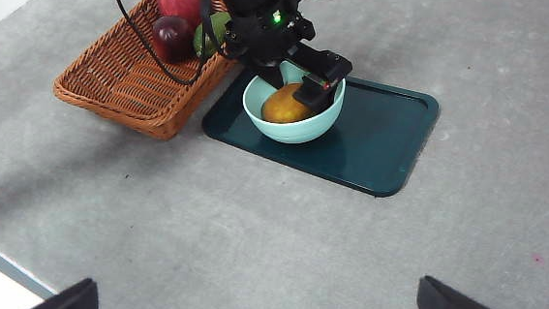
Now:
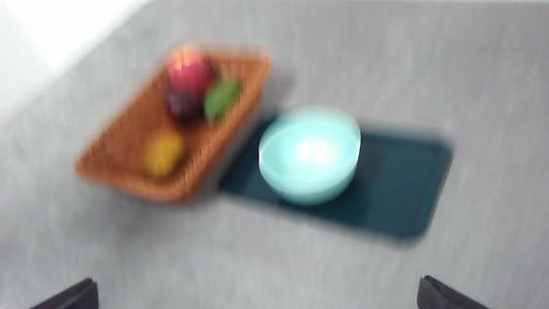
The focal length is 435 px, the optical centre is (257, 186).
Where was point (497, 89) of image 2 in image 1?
[493, 50]
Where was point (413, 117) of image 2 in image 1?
[406, 70]
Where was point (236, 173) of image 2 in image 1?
[222, 110]
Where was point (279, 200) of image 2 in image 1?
[262, 140]
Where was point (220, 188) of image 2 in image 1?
[205, 122]
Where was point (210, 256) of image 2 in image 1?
[187, 190]
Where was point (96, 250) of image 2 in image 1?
[71, 175]
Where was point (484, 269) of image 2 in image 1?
[454, 225]
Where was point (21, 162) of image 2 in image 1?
out of view
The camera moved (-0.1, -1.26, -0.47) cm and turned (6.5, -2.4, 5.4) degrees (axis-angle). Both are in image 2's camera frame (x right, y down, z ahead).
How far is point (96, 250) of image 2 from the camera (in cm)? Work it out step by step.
Same point in image 1: (71, 175)
Lens distortion: small
With the camera's turn undone = (71, 175) rotated by (-6.5, 2.4, -5.4) degrees = (93, 241)
Parallax in y = 241 - 250 = -9 px, too small to triangulate
Depth: about 57.3 cm
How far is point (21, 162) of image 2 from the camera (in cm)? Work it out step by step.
Same point in image 1: out of view, so can't triangulate
Depth: about 74.3 cm
